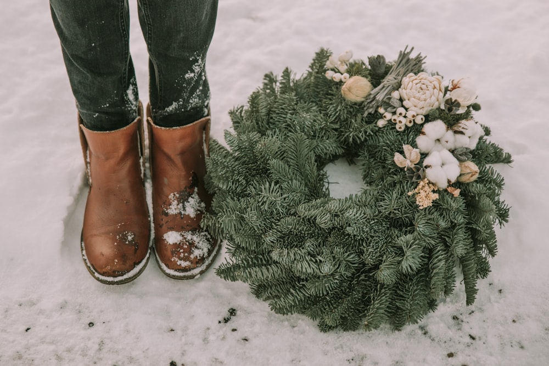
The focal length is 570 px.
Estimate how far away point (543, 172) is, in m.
0.991
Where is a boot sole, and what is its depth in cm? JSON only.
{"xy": [118, 278], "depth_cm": 86.1}
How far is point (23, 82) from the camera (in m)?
1.124
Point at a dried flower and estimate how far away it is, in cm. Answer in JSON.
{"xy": [421, 92], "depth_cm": 81.6}
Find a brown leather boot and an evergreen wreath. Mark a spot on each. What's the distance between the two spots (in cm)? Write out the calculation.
Brown leather boot: pixel (115, 204), depth ≈ 88.5 cm
Evergreen wreath: pixel (374, 221), depth ≈ 78.6 cm
Difference across the image ≈ 38.9 cm
Depth difference = 88.5 − 78.6 = 9.9 cm
Straight-line distance = √(difference across the image² + depth difference²) = √(38.9² + 9.9²) = 40.1 cm
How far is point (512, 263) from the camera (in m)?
0.904
